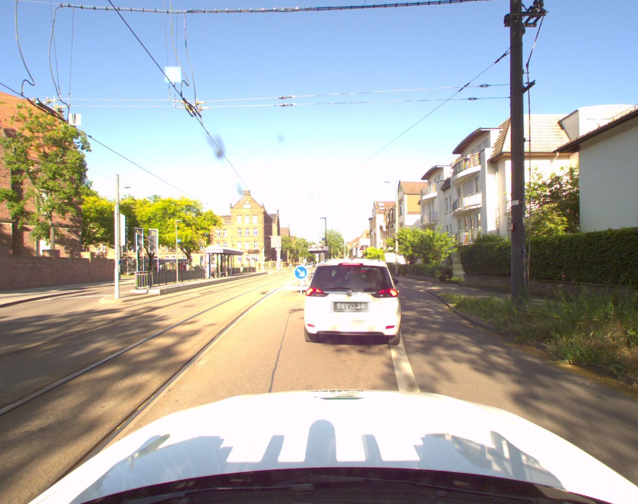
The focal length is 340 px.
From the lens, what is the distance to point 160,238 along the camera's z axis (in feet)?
176

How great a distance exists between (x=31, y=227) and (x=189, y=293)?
28019 millimetres

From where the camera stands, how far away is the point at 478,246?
16.9 metres

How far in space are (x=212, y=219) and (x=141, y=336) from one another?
53450mm

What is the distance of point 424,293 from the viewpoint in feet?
54.5

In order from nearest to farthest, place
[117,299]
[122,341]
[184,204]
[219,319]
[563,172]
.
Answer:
[122,341] < [219,319] < [117,299] < [563,172] < [184,204]

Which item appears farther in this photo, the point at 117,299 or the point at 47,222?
the point at 47,222

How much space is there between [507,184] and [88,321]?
2456 centimetres

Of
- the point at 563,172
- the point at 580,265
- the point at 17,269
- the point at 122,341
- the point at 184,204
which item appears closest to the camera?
the point at 122,341

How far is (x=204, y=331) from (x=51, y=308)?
9179 millimetres

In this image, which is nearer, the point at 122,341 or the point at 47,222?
the point at 122,341

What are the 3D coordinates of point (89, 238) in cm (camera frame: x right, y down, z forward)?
(-3770, -210, 5762)

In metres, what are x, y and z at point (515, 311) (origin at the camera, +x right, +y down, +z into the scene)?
(4.43, 1.33, 7.39)

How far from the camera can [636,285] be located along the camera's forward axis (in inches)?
218

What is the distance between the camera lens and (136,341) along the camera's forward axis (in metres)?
7.04

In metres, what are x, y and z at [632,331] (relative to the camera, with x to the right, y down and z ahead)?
(4.36, 1.09, 4.50)

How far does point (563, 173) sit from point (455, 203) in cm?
972

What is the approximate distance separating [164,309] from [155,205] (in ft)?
154

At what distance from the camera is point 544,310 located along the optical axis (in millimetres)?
6334

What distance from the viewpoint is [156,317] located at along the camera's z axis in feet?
33.9

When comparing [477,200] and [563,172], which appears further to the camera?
[477,200]

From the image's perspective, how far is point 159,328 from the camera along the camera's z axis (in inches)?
330

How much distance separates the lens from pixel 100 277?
106ft
